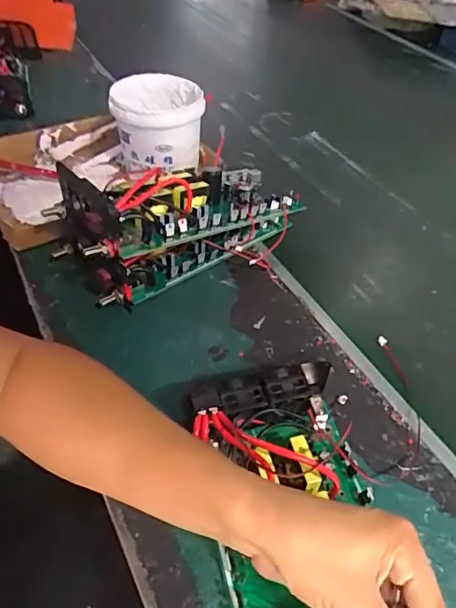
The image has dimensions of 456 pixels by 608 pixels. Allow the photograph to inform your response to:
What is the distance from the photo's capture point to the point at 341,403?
459 millimetres

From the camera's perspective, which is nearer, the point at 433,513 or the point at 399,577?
the point at 399,577

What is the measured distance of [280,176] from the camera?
79.2 centimetres

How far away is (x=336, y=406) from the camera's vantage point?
0.461 metres

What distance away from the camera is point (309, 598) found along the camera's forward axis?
24.9 cm

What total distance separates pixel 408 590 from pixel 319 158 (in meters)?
0.714

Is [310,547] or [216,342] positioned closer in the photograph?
[310,547]

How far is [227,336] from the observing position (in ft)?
1.708

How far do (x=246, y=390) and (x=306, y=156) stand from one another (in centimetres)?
55.1

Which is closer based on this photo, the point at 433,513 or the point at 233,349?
the point at 433,513

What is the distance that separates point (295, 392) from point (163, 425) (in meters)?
0.138

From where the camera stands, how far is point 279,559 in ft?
0.825

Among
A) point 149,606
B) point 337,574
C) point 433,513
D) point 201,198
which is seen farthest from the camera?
point 201,198

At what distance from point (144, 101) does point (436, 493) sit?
24.96 inches

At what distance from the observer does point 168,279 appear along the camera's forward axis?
1.890 feet

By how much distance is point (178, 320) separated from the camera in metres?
0.541

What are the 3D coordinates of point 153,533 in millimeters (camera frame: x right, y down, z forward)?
(-58, 182, 379)

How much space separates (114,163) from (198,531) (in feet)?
1.967

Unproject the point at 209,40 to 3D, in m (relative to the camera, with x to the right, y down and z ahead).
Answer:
(-0.046, -0.714, 1.348)

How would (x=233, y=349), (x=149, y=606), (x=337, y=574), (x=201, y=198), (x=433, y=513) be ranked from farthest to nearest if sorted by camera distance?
(x=201, y=198) > (x=233, y=349) > (x=433, y=513) > (x=149, y=606) > (x=337, y=574)

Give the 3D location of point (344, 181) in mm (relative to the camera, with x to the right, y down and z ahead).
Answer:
(193, -201, 790)

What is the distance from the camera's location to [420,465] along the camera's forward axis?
417 millimetres

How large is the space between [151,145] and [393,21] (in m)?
0.935
